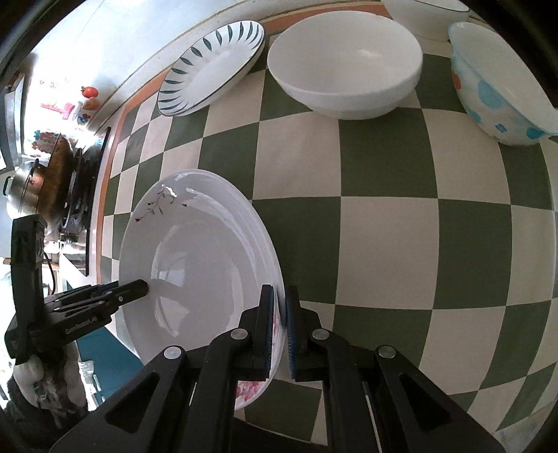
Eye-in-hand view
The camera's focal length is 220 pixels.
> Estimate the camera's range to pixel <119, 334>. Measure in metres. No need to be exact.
Pixel <119, 334> lies at roughly 0.28 metres from the camera.
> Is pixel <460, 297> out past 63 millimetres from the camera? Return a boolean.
true
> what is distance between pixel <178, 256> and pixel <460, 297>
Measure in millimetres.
Measured point to point, pixel <178, 256> and pixel <460, 297> are 235 millimetres apart.
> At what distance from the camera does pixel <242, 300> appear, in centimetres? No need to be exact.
The estimated depth of pixel <242, 300> from the camera is 15 centimetres.
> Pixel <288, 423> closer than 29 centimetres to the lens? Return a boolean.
true
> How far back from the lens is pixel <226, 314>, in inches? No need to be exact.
Relative to the camera, pixel <226, 314> sits at a depth of 6 inches.
